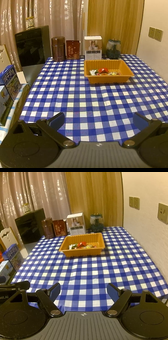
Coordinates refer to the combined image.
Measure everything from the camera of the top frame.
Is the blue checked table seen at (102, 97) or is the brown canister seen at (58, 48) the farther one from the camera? The brown canister
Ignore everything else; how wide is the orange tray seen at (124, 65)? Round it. Around 11 inches
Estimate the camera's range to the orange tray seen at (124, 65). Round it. Around 26 inches
